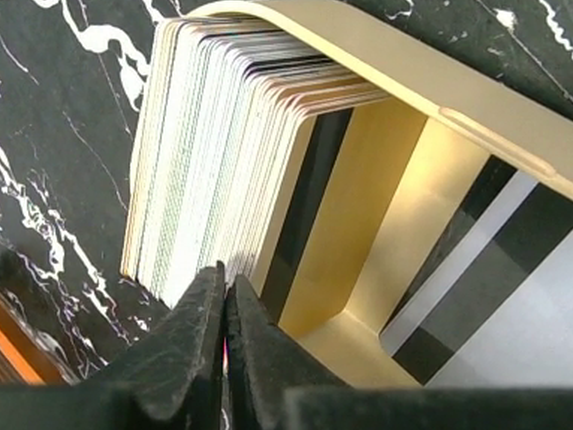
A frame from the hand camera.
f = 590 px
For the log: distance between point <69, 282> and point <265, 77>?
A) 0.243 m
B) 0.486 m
A)
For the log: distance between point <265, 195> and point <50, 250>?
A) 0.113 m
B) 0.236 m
B)
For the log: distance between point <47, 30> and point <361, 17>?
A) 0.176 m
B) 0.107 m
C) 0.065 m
A)
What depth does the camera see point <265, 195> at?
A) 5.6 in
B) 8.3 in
A)
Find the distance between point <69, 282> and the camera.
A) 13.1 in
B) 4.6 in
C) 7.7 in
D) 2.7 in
A)
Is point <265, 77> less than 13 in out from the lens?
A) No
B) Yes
B)
